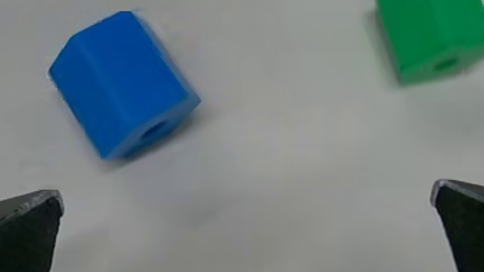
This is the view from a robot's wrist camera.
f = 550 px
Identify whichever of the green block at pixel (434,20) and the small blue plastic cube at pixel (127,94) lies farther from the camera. green block
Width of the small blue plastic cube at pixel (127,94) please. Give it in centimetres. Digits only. 2.9
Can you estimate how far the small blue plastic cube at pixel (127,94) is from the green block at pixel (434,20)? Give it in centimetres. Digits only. 9.4
